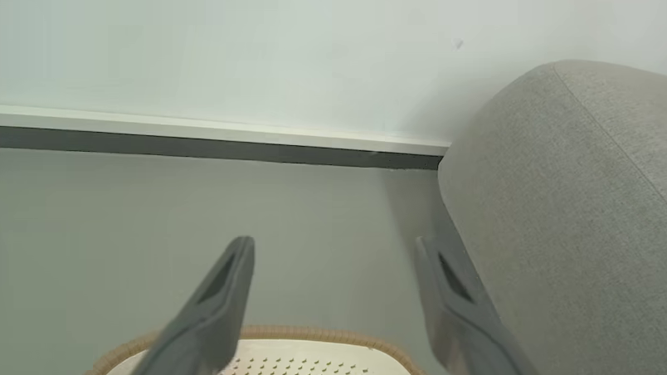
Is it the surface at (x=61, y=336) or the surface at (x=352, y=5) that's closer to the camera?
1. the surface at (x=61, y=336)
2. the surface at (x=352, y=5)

1. the surface at (x=61, y=336)

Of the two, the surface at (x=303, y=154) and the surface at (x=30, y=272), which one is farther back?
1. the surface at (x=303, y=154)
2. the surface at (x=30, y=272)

1. the surface at (x=303, y=154)

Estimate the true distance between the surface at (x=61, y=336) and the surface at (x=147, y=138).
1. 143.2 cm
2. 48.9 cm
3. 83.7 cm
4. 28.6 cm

4. 28.6 cm

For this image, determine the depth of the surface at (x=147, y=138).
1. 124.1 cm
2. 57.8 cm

2. 57.8 cm

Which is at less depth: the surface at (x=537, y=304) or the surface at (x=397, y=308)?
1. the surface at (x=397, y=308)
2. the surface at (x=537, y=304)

2. the surface at (x=537, y=304)

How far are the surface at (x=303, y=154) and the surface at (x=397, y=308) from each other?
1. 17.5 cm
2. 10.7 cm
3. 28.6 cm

3. 28.6 cm

